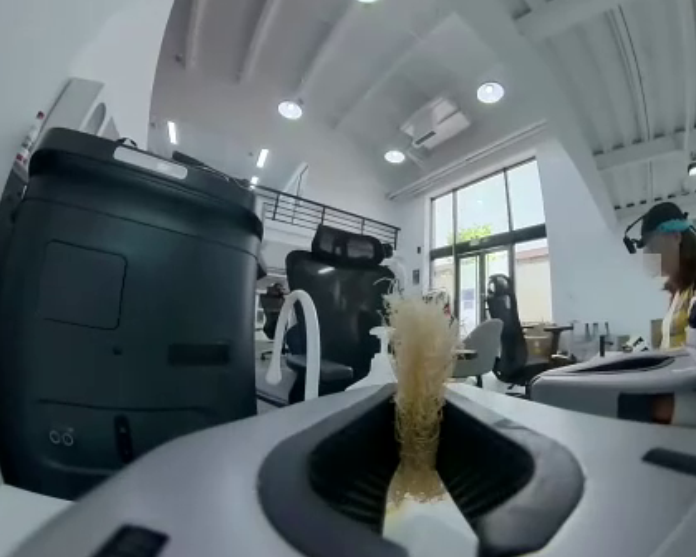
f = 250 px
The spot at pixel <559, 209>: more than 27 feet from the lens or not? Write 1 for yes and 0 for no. 0
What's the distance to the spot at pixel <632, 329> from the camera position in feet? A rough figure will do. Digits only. 7
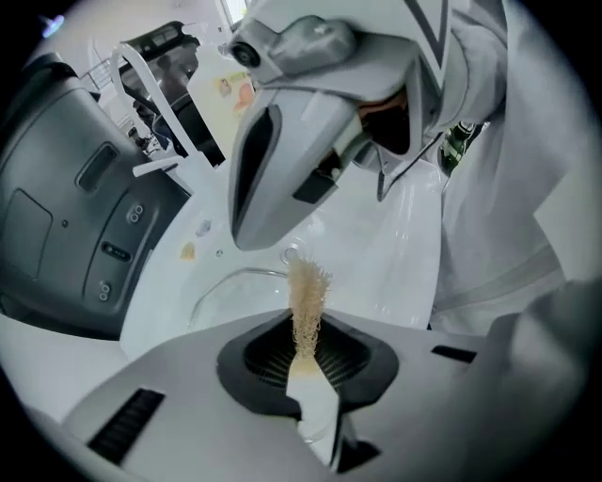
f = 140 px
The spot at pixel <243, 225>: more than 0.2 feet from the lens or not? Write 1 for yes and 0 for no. 1
